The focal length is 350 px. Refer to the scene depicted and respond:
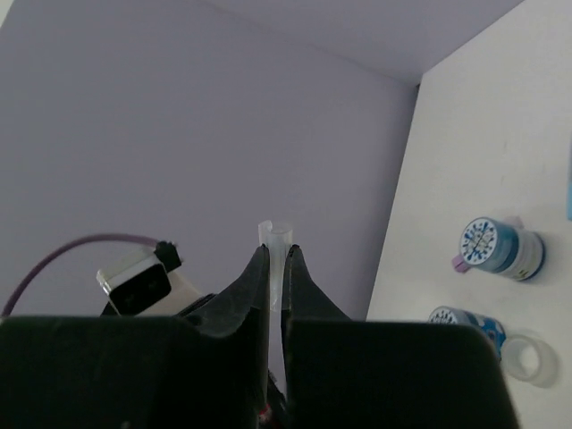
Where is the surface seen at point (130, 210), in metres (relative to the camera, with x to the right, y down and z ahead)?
(-0.331, -0.003, 0.709)

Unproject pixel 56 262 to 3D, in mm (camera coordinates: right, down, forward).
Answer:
(-455, 97, 667)

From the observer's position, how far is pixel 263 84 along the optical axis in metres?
0.804

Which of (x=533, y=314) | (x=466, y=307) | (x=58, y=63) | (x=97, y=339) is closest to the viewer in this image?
(x=97, y=339)

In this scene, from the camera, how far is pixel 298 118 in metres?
0.818

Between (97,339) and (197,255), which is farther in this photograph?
(197,255)

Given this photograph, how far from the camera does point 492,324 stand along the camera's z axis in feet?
1.422

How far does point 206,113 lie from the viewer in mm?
765

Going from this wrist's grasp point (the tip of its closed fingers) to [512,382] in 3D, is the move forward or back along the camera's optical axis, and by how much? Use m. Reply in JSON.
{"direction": "forward", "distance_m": 0.255}

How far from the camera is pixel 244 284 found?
0.333 feet

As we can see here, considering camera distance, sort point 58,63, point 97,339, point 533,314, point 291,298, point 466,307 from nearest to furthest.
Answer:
point 97,339 < point 291,298 < point 533,314 < point 466,307 < point 58,63

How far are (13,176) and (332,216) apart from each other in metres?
0.648

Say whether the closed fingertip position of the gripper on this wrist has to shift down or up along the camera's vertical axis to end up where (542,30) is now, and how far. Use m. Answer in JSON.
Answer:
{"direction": "up", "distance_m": 0.289}

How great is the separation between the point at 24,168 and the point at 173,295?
1.972ft

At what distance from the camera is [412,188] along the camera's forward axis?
2.433 feet

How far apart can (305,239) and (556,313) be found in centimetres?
49.4

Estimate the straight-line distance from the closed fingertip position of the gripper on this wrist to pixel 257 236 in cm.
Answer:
63.0

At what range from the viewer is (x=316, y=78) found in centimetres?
83.8

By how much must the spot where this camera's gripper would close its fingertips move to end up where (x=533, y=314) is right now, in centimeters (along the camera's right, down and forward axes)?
(28.5, 10.0, 25.5)

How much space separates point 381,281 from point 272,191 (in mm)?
308

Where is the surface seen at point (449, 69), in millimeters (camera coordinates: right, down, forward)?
(330, -303, 739)

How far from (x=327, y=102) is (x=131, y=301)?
2.292 ft

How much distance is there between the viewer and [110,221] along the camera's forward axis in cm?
69.9

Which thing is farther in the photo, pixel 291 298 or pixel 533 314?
pixel 533 314

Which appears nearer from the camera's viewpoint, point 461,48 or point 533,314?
point 533,314

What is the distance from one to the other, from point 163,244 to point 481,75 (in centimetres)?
62.9

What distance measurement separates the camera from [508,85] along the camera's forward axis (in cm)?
55.1
